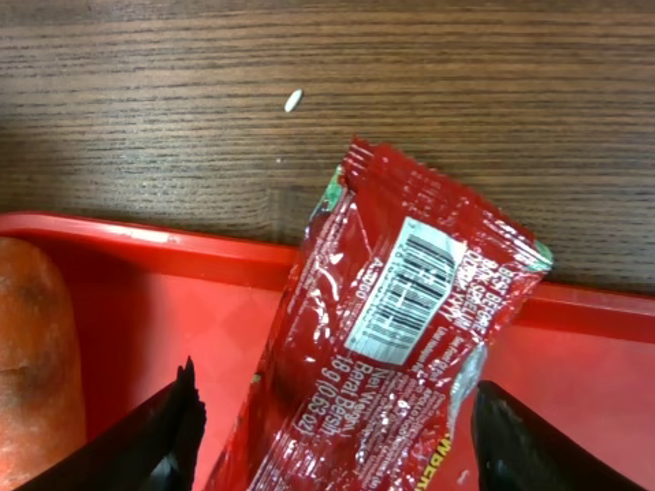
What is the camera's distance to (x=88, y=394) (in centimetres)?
13.5

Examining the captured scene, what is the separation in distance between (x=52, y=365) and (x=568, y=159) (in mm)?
147

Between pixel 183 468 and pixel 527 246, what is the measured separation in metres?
0.090

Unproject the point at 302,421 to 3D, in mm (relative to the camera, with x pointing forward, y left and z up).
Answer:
(106, 6, -42)

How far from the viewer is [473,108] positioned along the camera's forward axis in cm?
12.5

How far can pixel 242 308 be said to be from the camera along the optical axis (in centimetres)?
13.1

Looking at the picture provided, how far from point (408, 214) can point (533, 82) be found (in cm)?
5.9

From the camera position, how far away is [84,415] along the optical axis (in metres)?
0.125

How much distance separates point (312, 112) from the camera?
0.128 metres

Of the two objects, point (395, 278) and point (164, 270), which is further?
point (164, 270)

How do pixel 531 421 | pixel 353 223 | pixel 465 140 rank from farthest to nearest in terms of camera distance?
pixel 465 140 → pixel 353 223 → pixel 531 421

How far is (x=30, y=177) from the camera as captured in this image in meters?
0.136

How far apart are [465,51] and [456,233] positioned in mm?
56

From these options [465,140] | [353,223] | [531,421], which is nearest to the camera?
[531,421]

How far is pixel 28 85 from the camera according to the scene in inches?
5.22

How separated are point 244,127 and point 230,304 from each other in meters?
0.052

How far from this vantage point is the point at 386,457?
0.109 metres

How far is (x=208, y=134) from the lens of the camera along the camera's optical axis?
0.429 ft

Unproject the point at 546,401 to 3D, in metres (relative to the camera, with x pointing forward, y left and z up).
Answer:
(0.130, -0.065, -0.047)

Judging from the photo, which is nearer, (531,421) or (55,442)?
(531,421)

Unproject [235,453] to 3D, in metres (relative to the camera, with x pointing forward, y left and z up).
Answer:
(0.110, 0.023, -0.052)

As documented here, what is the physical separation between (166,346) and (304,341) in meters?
0.054
